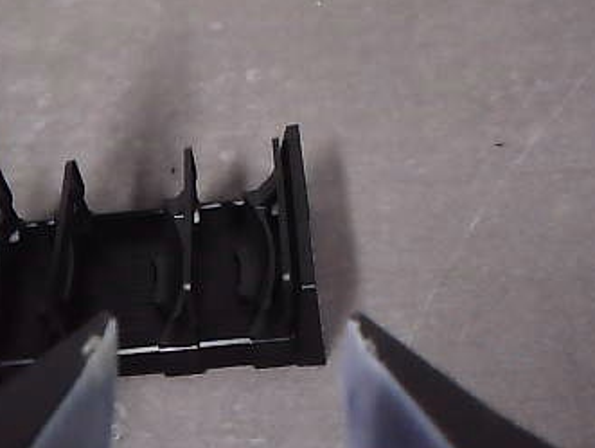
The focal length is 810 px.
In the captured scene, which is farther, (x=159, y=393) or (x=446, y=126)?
(x=446, y=126)

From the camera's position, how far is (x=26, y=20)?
67.7 centimetres

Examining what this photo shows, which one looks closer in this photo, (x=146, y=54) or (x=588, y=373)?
(x=588, y=373)

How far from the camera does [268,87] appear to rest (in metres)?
0.607

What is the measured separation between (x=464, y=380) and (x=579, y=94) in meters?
0.237

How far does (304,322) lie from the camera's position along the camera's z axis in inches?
17.23

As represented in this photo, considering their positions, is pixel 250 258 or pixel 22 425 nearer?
pixel 22 425

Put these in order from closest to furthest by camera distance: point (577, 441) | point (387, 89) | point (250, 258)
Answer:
point (577, 441) → point (250, 258) → point (387, 89)

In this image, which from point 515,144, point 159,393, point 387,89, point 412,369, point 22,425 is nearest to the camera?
point 22,425

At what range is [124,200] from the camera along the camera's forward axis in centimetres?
55.0

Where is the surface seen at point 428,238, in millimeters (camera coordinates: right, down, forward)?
(81, 9, 513)

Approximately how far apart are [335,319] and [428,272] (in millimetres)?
64

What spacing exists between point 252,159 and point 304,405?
186mm

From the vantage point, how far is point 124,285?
1.637 feet

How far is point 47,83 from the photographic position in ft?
2.058

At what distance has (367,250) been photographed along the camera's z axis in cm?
51.1

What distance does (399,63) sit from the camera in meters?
0.610

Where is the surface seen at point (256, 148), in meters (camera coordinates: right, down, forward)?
(-0.029, -0.054, 0.570)

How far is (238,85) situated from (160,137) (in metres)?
0.074

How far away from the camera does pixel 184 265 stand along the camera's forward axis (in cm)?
44.2

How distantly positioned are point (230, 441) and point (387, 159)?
0.718 ft

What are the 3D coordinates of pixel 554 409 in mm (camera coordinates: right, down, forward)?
(133, 96, 442)

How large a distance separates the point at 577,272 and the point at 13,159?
0.390 meters
